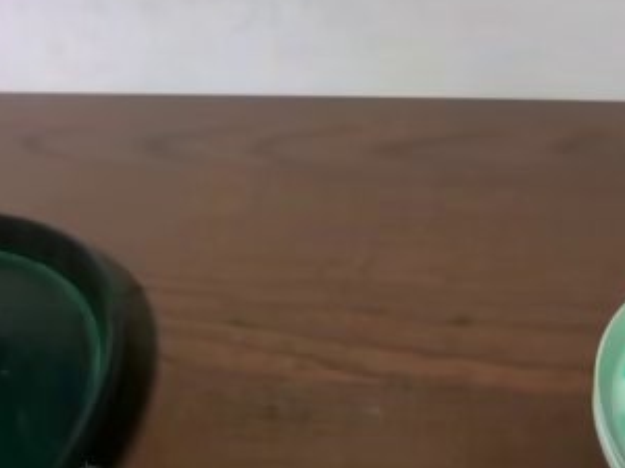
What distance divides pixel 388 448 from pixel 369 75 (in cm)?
39.7

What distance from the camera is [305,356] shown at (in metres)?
0.34

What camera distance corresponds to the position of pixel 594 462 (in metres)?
0.26

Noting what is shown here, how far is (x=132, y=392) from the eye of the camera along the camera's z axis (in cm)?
33.9

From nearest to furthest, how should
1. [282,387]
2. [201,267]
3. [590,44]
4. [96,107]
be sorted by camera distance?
[282,387]
[201,267]
[590,44]
[96,107]

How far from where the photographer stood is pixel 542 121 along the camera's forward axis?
0.53 meters

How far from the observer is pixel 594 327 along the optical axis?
32.2cm

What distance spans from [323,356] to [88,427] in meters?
0.11

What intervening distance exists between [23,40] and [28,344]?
0.41 meters

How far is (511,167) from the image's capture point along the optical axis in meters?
0.47

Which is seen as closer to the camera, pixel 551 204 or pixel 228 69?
pixel 551 204

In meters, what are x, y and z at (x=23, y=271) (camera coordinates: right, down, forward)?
(-0.166, 0.023, 0.435)

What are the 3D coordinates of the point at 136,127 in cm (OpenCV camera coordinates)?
(-14.3, -8.8, 61.1)

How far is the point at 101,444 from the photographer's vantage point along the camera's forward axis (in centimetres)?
31.4

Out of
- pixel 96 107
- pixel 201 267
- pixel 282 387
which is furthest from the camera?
pixel 96 107

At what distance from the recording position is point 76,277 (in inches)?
16.29

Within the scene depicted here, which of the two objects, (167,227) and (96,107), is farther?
(96,107)

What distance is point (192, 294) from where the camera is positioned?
0.40m

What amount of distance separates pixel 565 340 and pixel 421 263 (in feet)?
0.33

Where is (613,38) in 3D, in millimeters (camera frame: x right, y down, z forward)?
(244, -160, 523)

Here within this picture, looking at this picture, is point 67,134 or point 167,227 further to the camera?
point 67,134

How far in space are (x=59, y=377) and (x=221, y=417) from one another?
87mm

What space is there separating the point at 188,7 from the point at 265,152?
17.2 cm
